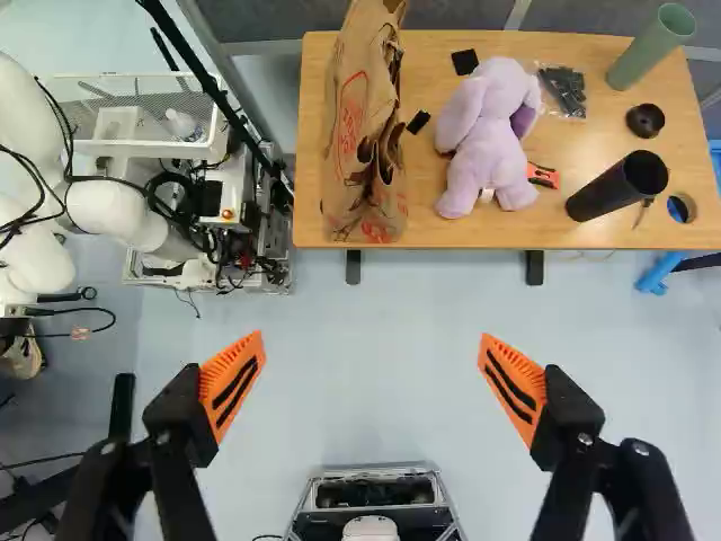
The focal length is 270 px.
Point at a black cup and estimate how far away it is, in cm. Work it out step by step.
Position in the image: (644, 169)
Edge pixels: (604, 173), (628, 205)
Span in the image = √((628 − 604)² + (205 − 173)²) = 40 px
Physical span ≈ 7.4 cm
Depth = focal length × physical span / span in the image = 270 × 7.4 / 40 = 50.0 cm
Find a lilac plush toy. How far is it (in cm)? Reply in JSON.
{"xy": [491, 112], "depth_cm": 52.0}
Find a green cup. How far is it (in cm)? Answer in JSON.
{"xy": [644, 56], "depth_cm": 57.5}
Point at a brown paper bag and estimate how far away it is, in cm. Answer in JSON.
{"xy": [374, 83], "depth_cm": 36.9}
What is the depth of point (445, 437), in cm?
120.8
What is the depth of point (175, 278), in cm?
88.1
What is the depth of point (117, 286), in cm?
136.8
